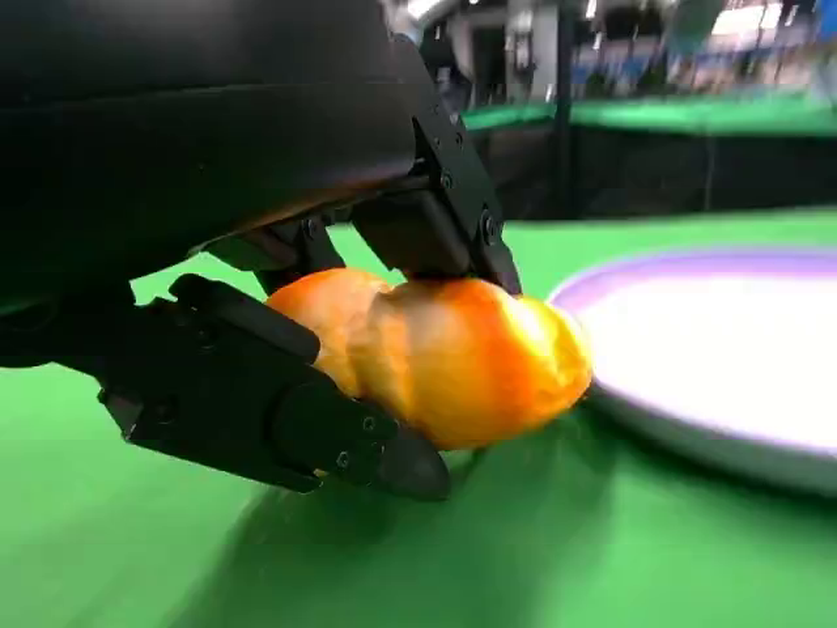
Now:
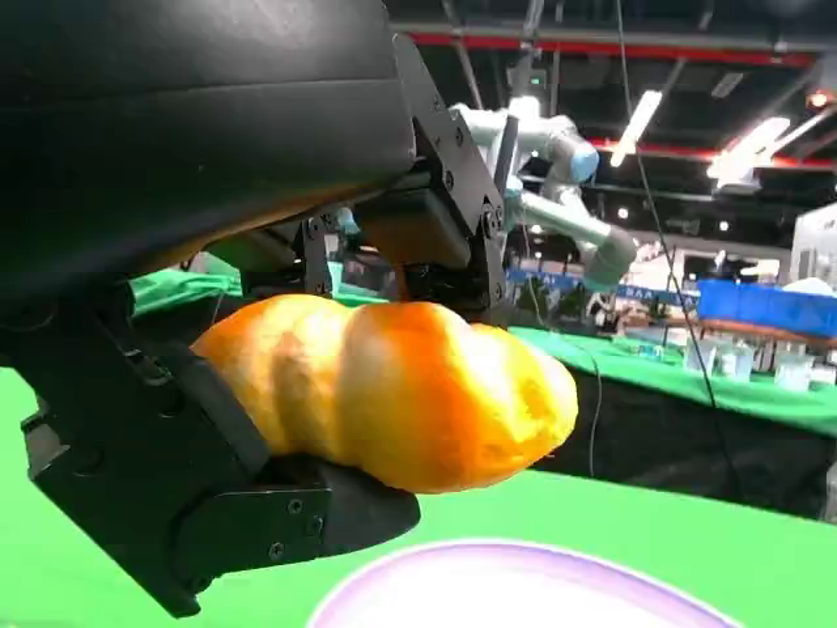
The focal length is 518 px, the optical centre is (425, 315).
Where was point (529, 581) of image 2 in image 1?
[714, 282]
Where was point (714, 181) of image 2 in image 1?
out of view
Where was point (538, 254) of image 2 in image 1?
[600, 42]
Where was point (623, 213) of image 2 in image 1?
out of view
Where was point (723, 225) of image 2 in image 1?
out of view
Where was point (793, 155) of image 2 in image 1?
out of view
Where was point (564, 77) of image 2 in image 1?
out of view
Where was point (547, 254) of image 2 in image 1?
[611, 39]
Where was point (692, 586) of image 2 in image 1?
out of view
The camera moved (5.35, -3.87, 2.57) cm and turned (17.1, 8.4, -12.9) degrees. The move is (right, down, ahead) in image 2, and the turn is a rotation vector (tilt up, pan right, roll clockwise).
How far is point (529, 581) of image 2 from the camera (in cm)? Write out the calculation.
Match in image 1: (714, 282)
Lens distortion: small
Corrected for the turn = (714, 282) rotated by (-17.1, -8.4, 12.9) degrees = (614, 491)
Shift in y = 491 − 581 = -90 px
Pixels from centre = 491 − 315 = 176 px
Depth = (focal length × move down − pixels from centre × move ahead) / shift = (518 × (-3.87) − 176 × 2.57) / (-90) = (-2004.66 − 452.32) / (-90) = -2456.98 / (-90) = 27.3 cm
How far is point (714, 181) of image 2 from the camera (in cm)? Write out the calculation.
Match in image 1: out of view, so can't triangulate
Depth ≈ 589.8 cm
